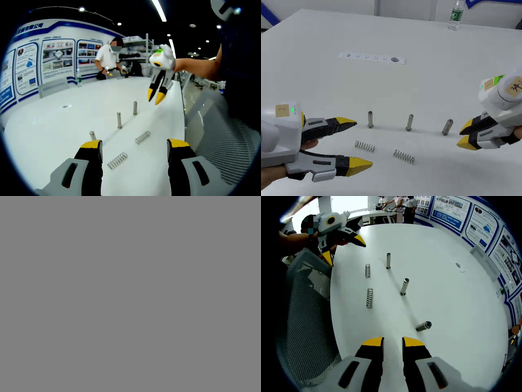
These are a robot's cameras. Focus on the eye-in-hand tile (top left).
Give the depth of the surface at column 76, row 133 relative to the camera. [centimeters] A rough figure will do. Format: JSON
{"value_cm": 23}
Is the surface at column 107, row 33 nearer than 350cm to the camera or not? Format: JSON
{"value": true}
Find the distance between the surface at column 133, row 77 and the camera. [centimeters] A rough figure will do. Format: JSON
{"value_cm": 161}
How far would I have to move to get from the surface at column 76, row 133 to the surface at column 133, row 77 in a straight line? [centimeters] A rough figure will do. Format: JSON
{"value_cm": 149}
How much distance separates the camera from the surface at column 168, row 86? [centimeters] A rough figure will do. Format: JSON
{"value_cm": 26}
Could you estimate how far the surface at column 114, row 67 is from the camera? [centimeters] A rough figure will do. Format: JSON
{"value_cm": 145}
